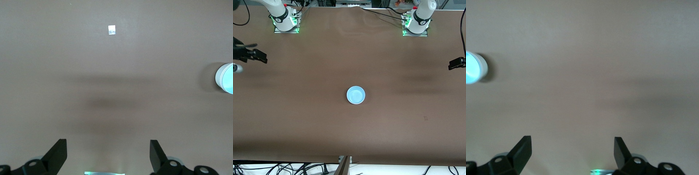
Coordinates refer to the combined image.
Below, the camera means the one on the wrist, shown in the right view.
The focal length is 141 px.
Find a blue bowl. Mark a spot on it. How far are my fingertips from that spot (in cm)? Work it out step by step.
Where the fingertips would meet: at (574, 139), depth ~ 16.4 cm
Blue bowl: at (471, 68), depth ~ 56.0 cm
Ahead = object depth - fingertip depth = 56.0 - 16.4 = 39.6 cm
Right of the fingertips ~ -44.0 cm
Down from the fingertips ~ -14.0 cm
Distance = sqrt(ahead**2 + right**2 + down**2) = sqrt(39.6**2 + (-44.0)**2 + (-14.0)**2) = 60.8 cm
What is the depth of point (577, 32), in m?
0.52
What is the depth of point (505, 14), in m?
0.52
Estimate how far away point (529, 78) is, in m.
0.57
